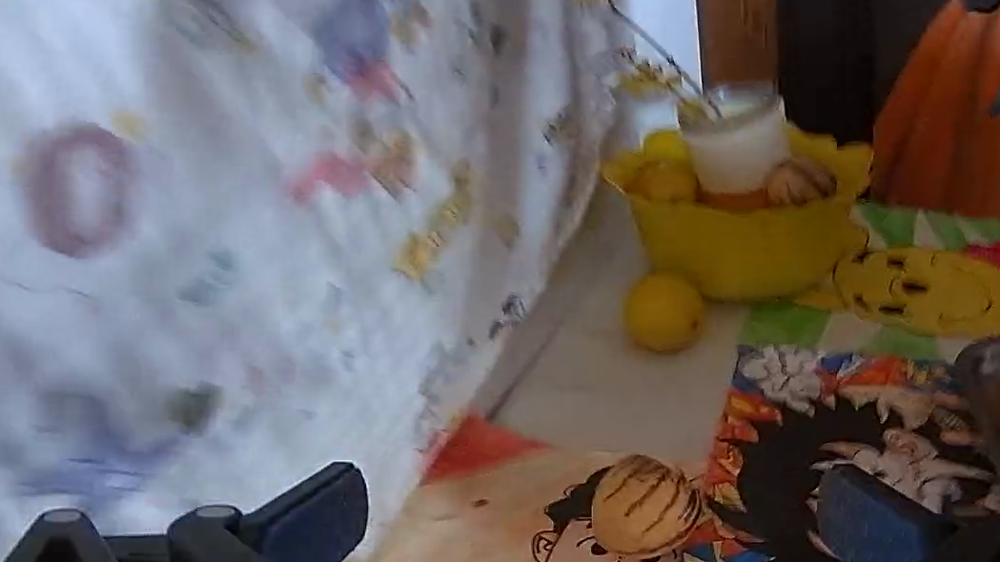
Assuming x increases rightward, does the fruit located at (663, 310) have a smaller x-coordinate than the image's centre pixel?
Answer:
No.
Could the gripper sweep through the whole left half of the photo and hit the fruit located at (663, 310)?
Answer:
No.
